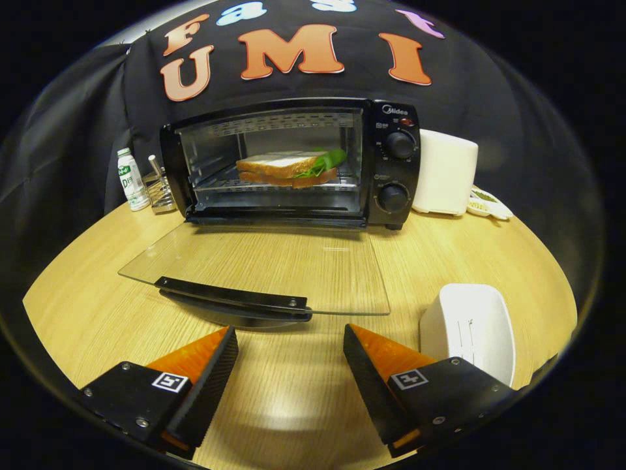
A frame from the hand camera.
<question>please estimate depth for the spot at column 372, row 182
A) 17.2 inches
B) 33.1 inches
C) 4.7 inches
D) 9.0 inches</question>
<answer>D)</answer>
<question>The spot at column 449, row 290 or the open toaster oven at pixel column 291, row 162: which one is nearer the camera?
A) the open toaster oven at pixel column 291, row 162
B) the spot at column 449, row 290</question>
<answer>B)</answer>
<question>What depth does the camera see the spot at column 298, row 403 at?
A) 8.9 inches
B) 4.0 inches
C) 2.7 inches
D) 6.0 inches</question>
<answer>B)</answer>
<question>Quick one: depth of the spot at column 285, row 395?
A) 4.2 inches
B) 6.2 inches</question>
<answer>A)</answer>
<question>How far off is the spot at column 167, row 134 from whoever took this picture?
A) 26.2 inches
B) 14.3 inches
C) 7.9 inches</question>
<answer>C)</answer>
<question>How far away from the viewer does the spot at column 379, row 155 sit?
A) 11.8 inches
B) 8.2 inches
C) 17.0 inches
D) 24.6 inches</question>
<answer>B)</answer>
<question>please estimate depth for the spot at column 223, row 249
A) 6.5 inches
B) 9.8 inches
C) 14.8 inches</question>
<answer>B)</answer>
